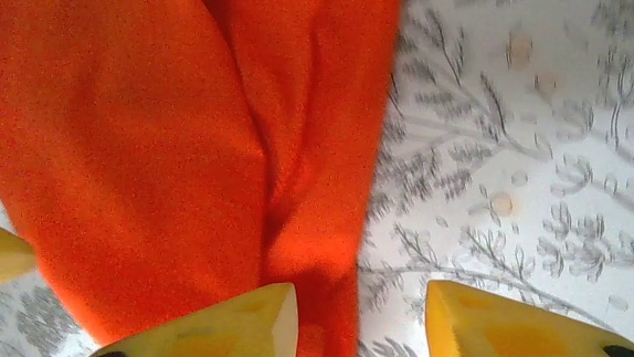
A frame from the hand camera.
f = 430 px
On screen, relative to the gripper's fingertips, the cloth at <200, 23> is higher.
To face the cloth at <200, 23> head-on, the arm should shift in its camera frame up.
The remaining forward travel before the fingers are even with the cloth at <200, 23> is 16.0cm.
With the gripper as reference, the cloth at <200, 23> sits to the left.
